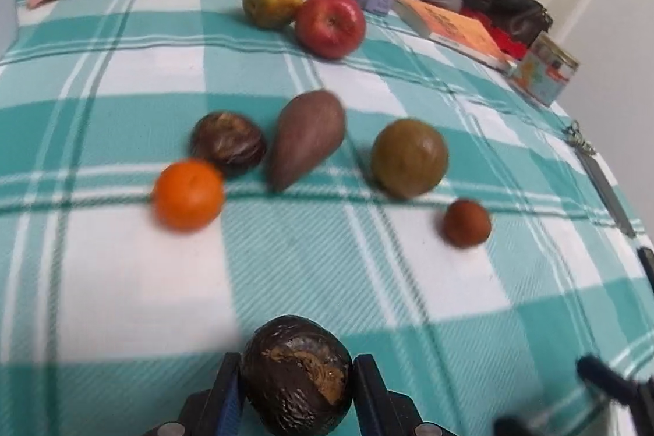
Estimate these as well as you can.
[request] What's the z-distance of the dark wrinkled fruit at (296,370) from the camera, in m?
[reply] 0.11
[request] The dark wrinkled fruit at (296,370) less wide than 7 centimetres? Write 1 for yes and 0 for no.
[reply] 1
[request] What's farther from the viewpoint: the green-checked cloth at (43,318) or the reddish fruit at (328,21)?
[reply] reddish fruit
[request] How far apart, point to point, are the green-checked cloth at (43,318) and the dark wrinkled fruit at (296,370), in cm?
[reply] 11
